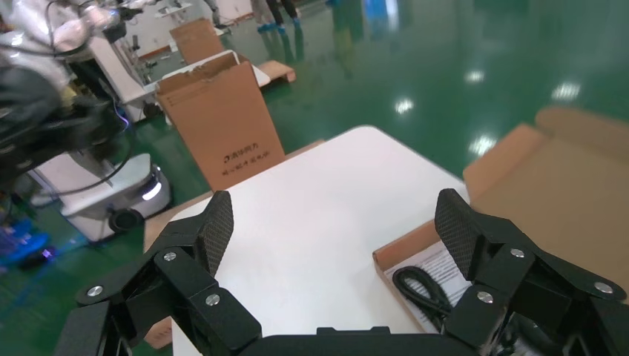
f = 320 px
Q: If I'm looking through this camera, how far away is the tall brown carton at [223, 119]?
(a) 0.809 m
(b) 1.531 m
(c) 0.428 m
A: (b)
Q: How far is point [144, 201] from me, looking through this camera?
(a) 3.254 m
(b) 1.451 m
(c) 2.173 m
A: (c)
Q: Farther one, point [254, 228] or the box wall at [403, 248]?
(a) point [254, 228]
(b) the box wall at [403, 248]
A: (a)
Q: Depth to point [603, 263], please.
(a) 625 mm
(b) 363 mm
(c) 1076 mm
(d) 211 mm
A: (b)
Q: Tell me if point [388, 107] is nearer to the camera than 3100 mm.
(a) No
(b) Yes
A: (b)
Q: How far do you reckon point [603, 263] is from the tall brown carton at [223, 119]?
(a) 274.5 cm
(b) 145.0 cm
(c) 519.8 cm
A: (b)
